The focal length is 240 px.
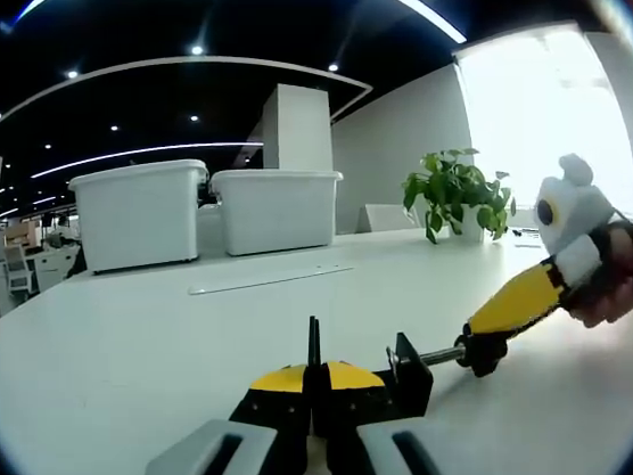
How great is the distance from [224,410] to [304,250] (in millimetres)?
645

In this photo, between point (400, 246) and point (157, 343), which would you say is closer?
point (157, 343)

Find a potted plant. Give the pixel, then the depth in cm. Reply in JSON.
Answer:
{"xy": [457, 193], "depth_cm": 65.0}

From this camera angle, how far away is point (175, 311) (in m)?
0.255

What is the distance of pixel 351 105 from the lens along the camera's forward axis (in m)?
3.682

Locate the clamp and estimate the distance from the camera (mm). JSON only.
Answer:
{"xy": [402, 375], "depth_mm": 93}

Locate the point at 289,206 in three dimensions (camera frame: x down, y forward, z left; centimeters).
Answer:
(-9.2, 71.2, 8.0)

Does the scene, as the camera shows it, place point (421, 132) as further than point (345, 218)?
No

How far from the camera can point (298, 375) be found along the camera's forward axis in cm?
8.9

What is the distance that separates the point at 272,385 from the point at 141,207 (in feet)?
2.097

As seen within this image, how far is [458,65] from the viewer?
1.882 m

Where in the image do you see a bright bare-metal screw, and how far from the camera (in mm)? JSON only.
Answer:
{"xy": [438, 357], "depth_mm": 102}

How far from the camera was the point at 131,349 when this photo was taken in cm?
15.4

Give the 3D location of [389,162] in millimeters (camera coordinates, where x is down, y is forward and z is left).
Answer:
(-1077, 3196, -1040)

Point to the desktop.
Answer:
[117,346]

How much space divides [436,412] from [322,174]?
71.2cm

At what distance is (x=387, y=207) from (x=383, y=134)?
227.5 centimetres

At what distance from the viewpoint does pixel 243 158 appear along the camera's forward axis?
5.228 metres

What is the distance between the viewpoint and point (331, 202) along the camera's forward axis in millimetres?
775

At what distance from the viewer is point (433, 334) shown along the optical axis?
0.598ft

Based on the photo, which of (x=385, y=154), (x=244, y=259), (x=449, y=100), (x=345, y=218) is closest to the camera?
(x=244, y=259)

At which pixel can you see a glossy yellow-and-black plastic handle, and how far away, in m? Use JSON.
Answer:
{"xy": [512, 304], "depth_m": 0.087}
